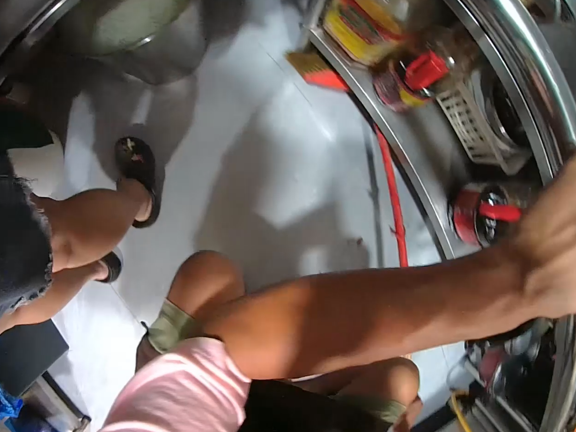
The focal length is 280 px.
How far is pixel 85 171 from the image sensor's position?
68.3cm

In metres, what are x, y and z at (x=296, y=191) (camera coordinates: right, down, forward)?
(0.022, -0.066, 0.760)

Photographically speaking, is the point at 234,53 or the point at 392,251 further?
the point at 392,251

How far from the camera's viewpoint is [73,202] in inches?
13.89

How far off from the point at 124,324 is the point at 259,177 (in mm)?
608

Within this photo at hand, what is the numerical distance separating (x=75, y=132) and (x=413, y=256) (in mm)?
1081

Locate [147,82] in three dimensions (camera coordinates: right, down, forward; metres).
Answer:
(-0.373, -0.387, 0.659)

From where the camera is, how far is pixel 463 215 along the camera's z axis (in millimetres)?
547

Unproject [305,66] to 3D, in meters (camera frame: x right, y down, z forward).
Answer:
(0.060, -0.395, 0.677)

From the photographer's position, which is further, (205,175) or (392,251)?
(392,251)

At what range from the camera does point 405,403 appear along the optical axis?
0.404 metres

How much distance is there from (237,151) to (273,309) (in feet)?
1.985

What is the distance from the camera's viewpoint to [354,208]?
78.6cm

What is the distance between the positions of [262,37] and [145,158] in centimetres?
47.8

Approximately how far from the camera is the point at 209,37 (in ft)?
2.204

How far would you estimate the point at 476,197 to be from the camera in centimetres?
49.4

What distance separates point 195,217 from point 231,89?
36.6 centimetres

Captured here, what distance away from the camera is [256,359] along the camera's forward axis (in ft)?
0.598

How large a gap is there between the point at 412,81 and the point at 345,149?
33.9 cm

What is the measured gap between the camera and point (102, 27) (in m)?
0.473
